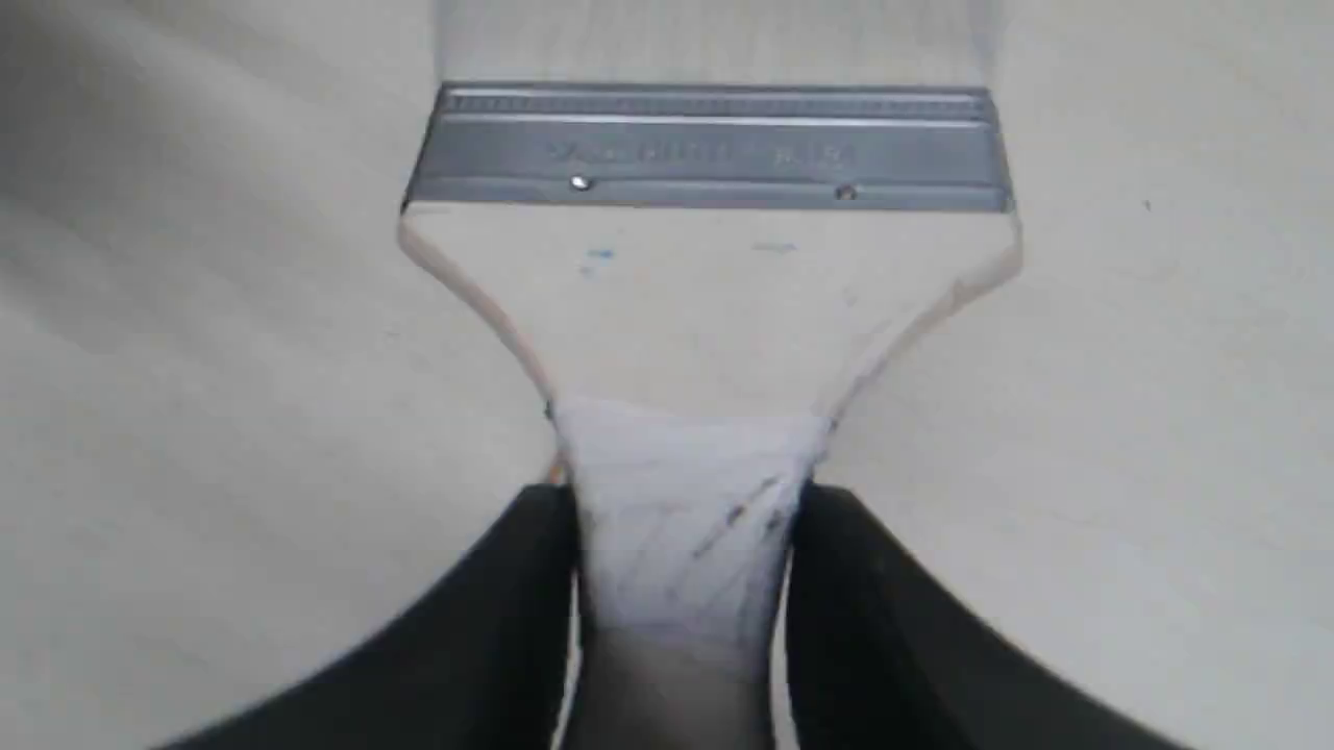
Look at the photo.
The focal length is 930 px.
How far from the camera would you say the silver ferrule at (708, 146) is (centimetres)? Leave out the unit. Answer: 12.9
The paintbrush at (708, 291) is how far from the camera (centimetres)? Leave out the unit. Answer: 11.9
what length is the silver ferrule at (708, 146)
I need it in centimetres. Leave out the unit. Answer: 7.9
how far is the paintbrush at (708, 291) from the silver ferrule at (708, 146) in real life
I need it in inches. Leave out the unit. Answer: 0.9
